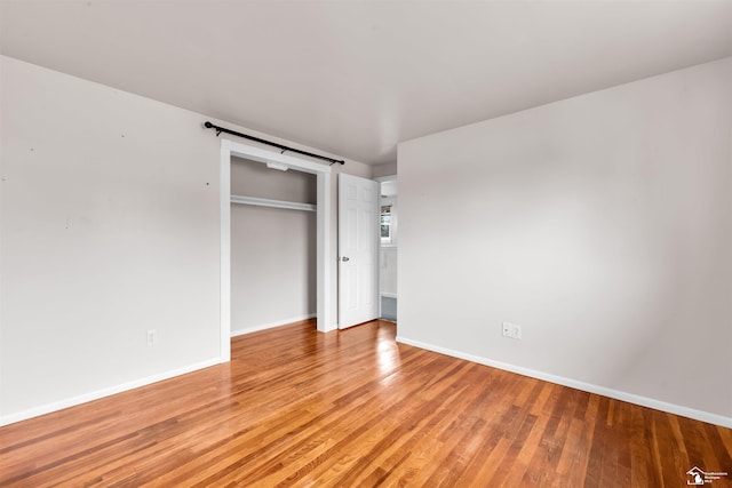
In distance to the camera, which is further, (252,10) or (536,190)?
(536,190)

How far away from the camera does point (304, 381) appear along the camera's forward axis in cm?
271

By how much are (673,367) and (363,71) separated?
9.99 ft

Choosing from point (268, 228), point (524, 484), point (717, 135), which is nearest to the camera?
point (524, 484)

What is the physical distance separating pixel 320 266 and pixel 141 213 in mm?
2118

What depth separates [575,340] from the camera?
103 inches

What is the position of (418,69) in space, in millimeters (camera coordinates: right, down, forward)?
(364, -1224, 2184)

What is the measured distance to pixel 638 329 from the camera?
2.34 meters

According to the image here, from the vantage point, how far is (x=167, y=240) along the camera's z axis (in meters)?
2.77

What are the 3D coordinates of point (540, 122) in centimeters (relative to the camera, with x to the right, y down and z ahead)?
(155, -108, 278)

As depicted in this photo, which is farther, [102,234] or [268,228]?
[268,228]

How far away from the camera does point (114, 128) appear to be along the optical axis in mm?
2498

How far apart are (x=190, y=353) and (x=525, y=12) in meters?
3.59

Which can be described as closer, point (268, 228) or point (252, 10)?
point (252, 10)

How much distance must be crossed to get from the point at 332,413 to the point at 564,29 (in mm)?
2818

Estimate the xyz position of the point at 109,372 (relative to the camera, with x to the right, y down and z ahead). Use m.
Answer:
(-2.02, 1.01, 2.46)

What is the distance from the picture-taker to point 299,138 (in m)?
3.65

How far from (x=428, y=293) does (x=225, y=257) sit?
220 centimetres

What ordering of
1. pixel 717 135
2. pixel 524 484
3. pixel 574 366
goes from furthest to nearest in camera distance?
pixel 574 366 > pixel 717 135 > pixel 524 484

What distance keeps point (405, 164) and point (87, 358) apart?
11.3 ft

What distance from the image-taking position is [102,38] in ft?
6.15

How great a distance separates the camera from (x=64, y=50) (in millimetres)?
2006

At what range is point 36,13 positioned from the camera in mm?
1669
